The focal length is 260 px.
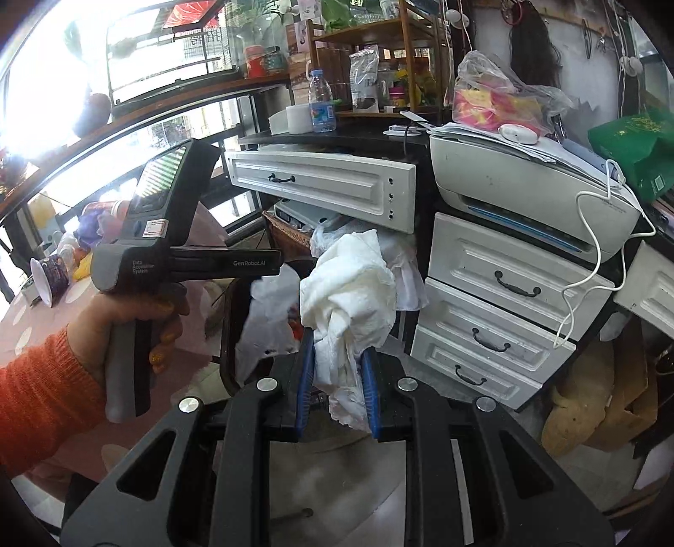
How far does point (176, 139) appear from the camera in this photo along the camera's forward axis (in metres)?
1.169

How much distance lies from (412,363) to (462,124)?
2.545 ft

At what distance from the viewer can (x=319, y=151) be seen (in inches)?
26.23

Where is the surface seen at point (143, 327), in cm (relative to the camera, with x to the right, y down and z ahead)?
(-13.5, 3.8, 13.9)

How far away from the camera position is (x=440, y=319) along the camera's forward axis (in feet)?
2.121

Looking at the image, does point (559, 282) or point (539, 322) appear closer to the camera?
point (559, 282)

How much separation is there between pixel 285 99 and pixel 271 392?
1490mm

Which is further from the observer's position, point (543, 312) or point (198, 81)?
point (198, 81)

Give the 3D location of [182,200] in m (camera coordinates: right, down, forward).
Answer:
(-0.101, -0.047, 0.142)

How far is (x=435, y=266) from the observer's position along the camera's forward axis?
23.05 inches

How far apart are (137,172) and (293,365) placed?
1564 millimetres

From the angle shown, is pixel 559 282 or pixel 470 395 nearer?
pixel 559 282

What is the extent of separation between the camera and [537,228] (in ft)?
1.166

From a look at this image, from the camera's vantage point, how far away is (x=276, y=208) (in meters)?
1.039

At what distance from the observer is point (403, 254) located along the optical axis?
61.8 centimetres

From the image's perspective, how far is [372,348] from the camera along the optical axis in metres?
0.105

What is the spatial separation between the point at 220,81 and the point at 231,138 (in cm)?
64.5

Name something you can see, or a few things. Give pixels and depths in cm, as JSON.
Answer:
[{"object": "white bag", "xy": [269, 319], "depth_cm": 35.2}, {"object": "crumpled white tissue wad", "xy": [349, 282], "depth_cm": 10.9}]
